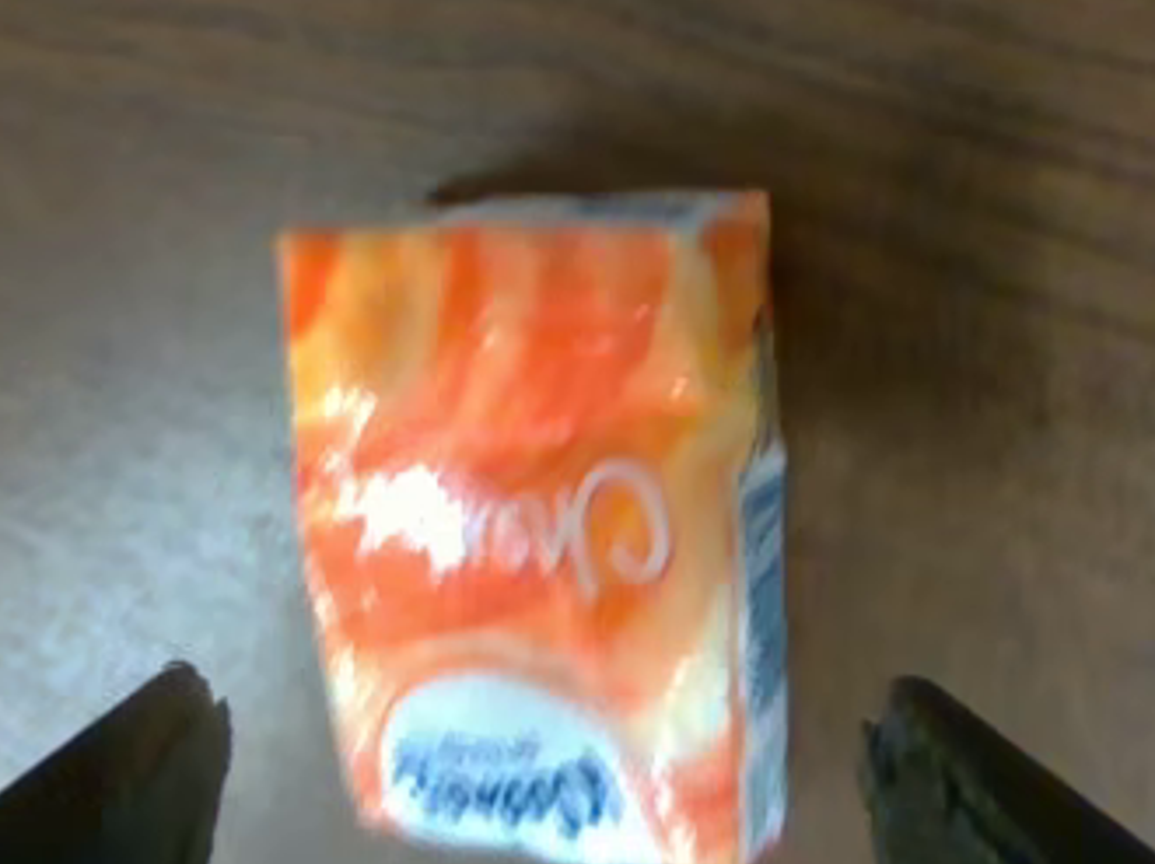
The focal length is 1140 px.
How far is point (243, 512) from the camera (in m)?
0.182
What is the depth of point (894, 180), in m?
0.120
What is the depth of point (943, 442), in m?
0.123
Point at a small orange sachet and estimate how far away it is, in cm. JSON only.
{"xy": [537, 445], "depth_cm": 11.6}
